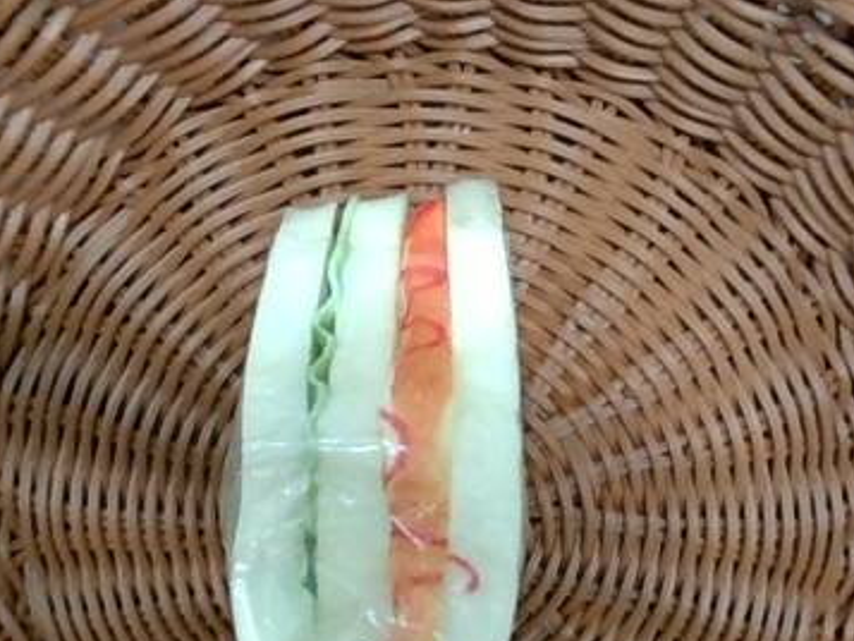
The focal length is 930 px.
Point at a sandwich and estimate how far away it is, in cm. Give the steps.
Position in the image: (383, 563)
Endpoints: (233, 597), (517, 597)
Size in pixels = 517 - 233 = 284 px
Real size ~ 4.6 cm
Distance = focal length * real size / size in pixels = 930 * 4.6 / 284 = 15.1 cm
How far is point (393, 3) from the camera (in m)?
0.20
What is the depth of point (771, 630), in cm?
23.2
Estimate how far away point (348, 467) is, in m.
0.16
